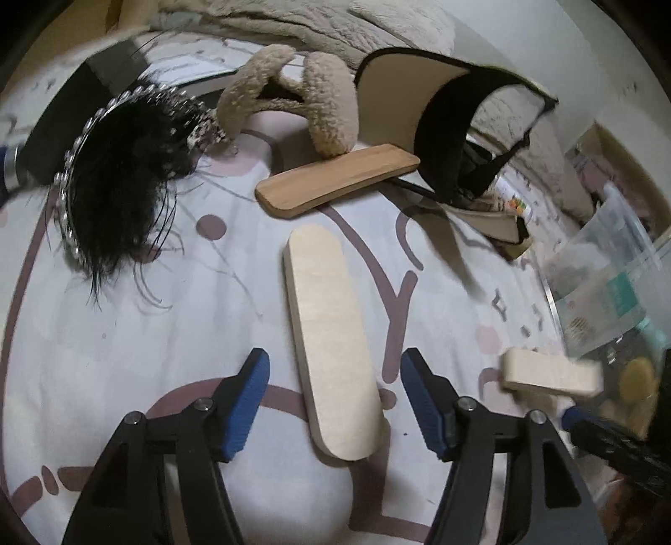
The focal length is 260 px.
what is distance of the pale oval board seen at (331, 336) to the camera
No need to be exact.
It's about 13 cm away.
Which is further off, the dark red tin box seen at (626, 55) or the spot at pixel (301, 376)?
I'd need a view that shows the dark red tin box, and this one doesn't.
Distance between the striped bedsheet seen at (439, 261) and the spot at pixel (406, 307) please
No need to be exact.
The camera can't see the striped bedsheet from here.
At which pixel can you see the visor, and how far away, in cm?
(440, 126), 23 cm
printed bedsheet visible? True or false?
true
